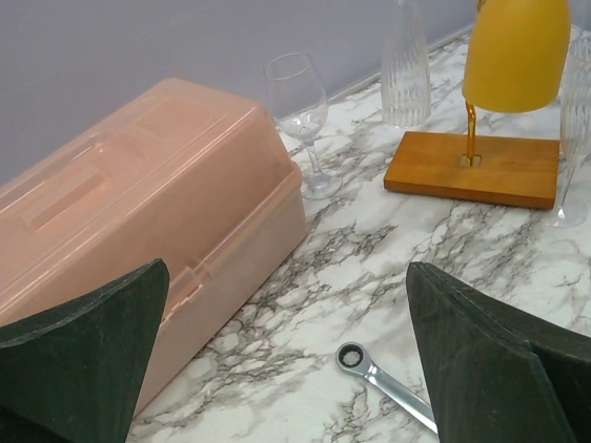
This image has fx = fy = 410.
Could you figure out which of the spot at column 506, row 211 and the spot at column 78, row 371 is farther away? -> spot at column 506, row 211
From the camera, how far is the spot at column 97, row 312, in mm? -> 100
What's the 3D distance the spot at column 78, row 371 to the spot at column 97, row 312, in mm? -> 14
